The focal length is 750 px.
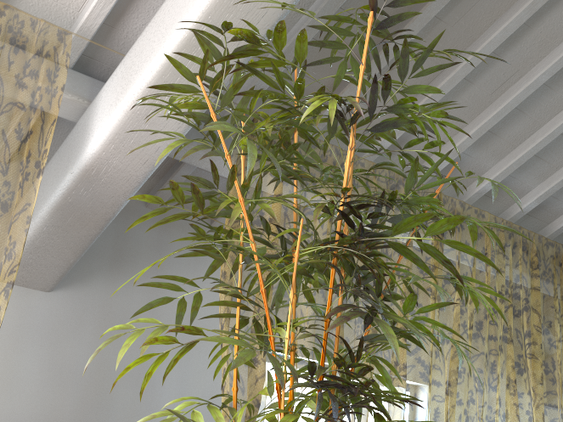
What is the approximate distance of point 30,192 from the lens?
9299 mm

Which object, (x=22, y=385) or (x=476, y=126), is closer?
(x=22, y=385)

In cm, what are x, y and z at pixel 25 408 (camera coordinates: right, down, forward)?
(-121, 93, 364)

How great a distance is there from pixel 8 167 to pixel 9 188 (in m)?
0.27

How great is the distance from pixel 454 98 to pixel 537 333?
994cm

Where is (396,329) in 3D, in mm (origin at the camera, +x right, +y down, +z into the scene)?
(322, 328, 2119)

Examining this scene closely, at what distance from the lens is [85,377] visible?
384 cm

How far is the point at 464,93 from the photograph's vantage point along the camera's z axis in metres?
3.99

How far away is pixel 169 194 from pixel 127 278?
506mm

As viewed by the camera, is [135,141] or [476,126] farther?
[476,126]

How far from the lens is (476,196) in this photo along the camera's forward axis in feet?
15.2

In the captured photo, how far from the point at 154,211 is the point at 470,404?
7335 mm

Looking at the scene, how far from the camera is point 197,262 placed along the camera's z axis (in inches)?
171

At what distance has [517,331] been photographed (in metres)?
9.31

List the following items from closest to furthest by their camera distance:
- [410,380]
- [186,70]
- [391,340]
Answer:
1. [391,340]
2. [186,70]
3. [410,380]

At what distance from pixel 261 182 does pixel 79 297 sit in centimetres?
210

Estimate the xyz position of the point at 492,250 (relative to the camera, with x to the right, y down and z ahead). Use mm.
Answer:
(2544, 469, 9100)

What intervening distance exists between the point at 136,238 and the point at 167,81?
1.48 m

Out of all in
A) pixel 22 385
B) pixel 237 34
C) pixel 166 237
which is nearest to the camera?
pixel 237 34

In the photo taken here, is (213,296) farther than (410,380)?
No

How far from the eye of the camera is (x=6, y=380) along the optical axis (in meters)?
3.61

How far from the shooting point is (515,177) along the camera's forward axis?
4.64m

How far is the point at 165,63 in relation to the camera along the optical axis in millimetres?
2786
